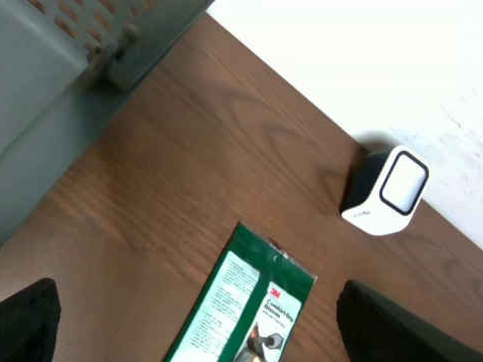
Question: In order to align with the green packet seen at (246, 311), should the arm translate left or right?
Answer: right

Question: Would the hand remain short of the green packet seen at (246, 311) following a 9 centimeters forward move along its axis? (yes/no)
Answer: yes

